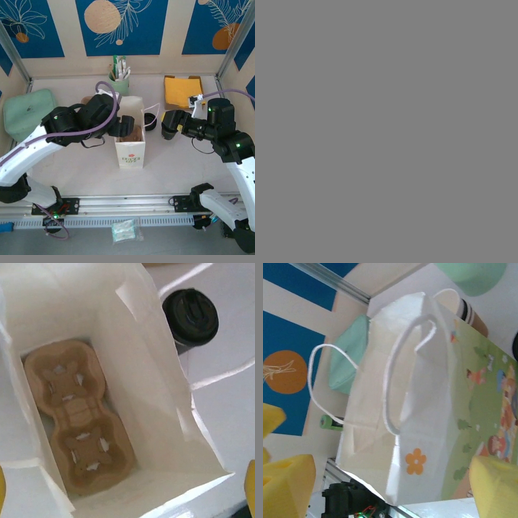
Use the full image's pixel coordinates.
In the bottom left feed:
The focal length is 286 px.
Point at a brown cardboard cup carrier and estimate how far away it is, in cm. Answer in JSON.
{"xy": [77, 414], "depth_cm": 39.4}
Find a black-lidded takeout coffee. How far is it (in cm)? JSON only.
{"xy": [190, 319], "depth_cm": 39.6}
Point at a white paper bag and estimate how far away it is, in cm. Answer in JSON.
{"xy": [105, 377], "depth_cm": 42.0}
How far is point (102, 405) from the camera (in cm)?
40.9
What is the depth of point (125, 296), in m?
0.27
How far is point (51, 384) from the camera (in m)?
0.44
